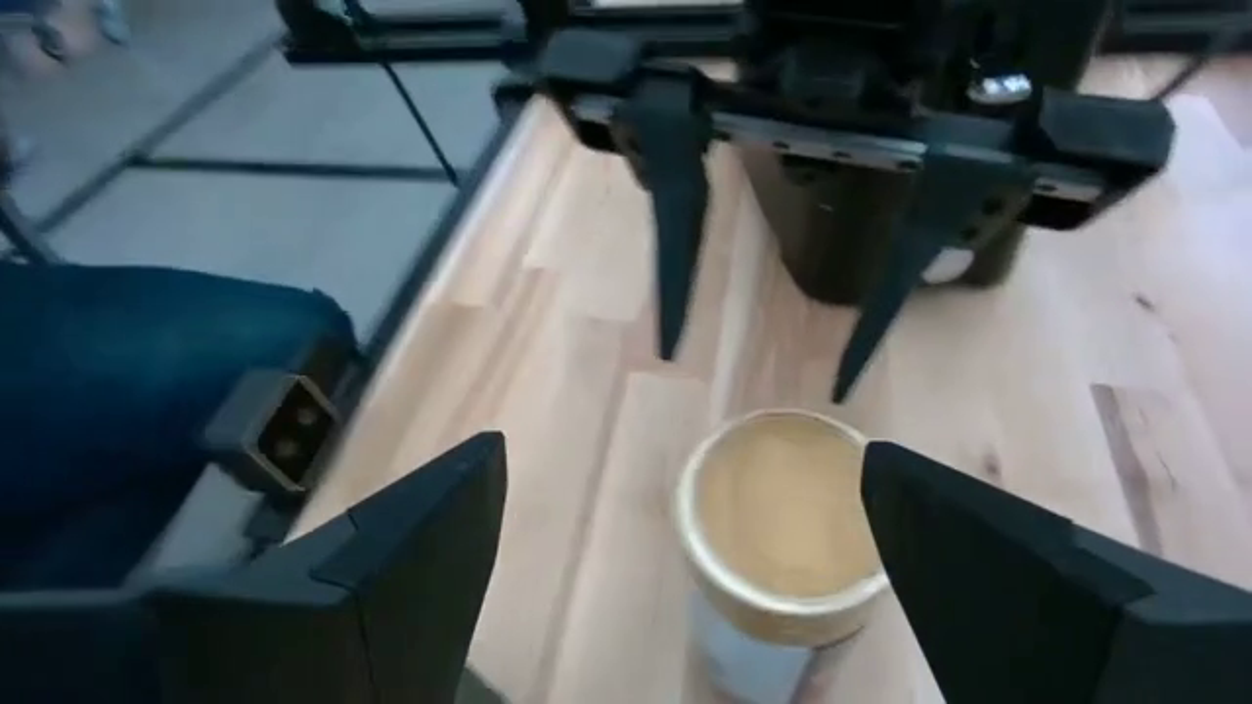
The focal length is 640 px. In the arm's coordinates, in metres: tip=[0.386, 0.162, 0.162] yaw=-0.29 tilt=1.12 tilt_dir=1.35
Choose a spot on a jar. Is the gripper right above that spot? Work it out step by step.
Jar: at (785, 528)
Spot straight below the gripper: (707, 598)
Gap right in the picture: about 0.021 m
Gap up in the picture: about 0.017 m
Picture right, in the arm's axes = (cos(yaw), sin(yaw)) = (cos(-0.29), sin(-0.29)) = (0.958, -0.286)
Picture up, in the arm's axes = (-sin(yaw), cos(yaw)) = (0.286, 0.958)
Move = gap right * picture right + gap up * picture up = 0.021 * (0.958, -0.286) + 0.017 * (0.286, 0.958) = (0.025, 0.010) m
Goal = tip + move = (0.386, 0.162) + (0.025, 0.010) = (0.411, 0.172) m
Distance to move = sqrt(0.025^2 + 0.010^2) = 0.027 m
Lined up (within 0.02 m)? 0.027 >= 0.02, so no
